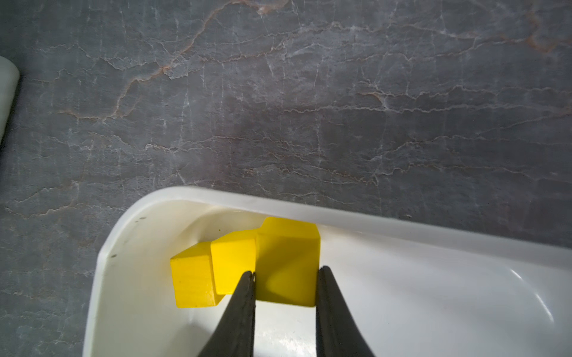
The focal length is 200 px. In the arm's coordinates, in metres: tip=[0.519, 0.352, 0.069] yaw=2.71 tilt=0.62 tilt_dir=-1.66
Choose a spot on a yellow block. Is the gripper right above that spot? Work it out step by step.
Yellow block: at (286, 266)
Spot straight below the gripper: (282, 286)
Error right in the image ≈ 0.003 m
Error up in the image ≈ 0.012 m
Image right, in the arm's axes = (cos(yaw), sin(yaw)) = (cos(2.71), sin(2.71)) = (-0.908, 0.418)
Image up, in the arm's axes = (-sin(yaw), cos(yaw)) = (-0.418, -0.908)
Move = error right × image right + error up × image up = 0.003 × (-0.908, 0.418) + 0.012 × (-0.418, -0.908) = (-0.008, -0.010) m
New position = tip + move = (0.519, 0.352) + (-0.008, -0.010) = (0.511, 0.342) m
Length of the move = √((-0.008)² + (-0.010)²) = 0.013 m
Lined up (within 0.02 m)? 0.013 < 0.02, so yes
